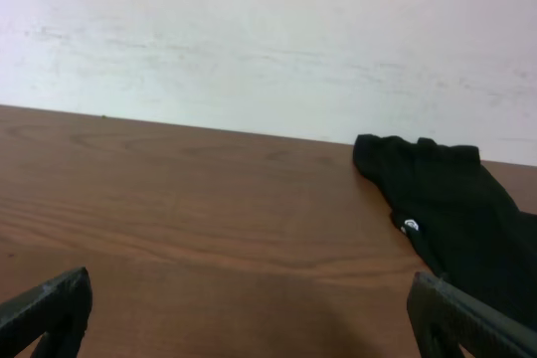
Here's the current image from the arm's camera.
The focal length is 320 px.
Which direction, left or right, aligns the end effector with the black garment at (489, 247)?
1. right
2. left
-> 1. right
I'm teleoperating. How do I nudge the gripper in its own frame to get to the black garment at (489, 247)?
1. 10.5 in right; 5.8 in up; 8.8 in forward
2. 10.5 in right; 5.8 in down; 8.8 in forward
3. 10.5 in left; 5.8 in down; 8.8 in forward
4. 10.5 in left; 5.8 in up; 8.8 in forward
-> 2. 10.5 in right; 5.8 in down; 8.8 in forward
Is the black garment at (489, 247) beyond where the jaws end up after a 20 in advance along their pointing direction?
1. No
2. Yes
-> 1. No
